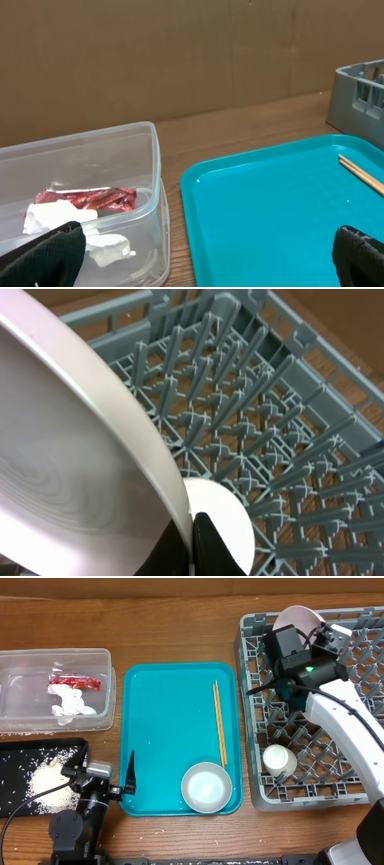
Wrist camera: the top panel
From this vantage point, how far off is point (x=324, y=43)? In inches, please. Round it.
23in from the camera.
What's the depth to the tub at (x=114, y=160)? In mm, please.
About 371mm from the camera.
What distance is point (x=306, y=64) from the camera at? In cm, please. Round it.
Roughly 60cm.
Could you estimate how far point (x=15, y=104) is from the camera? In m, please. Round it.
It's about 0.56m away.
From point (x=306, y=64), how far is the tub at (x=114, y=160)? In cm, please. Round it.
That's roughly 49cm.
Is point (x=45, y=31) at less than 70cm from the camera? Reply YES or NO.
YES
